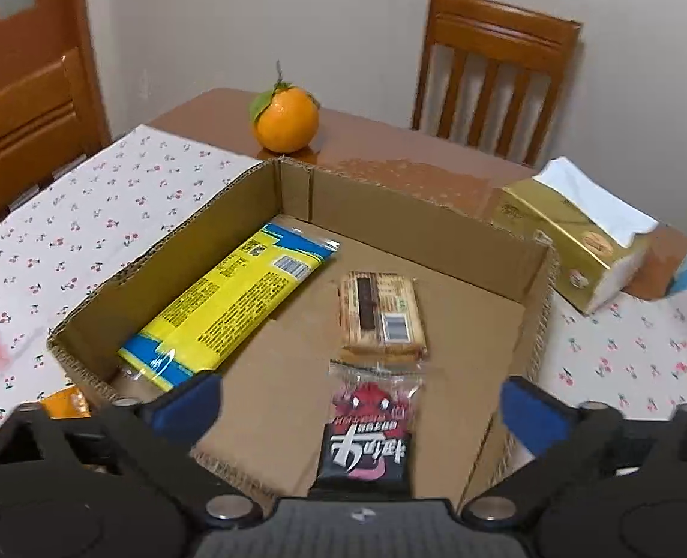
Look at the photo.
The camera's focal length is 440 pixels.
Measure the straight-line distance from the spot at column 645, row 439 to the spot at column 141, row 249. Measure in m. Number only.
Answer:
0.413
Compute the depth difference, the spot at column 143, row 26 minus the spot at column 404, row 408. Measure in m. Number only.
Answer:
1.234
I'd like to know how much farther the spot at column 385, row 130 is than the spot at column 141, row 249 from where the camera is. Measure in m. Number only.
Answer:
0.191
So how far away from us is the spot at column 564, row 98 in this picture (m)? Number only.
Answer:
0.996
How much distance lies between the spot at column 404, row 408 and the spot at column 564, row 98, point to point (m)? Number only.
Answer:
1.061
how far away is the spot at column 143, row 26 from the spot at column 624, row 439
Measure in m. Number only.
Answer:
1.992
Depth of the spot at column 645, row 439 from the viewer (m)? Number only.
Answer:
0.072
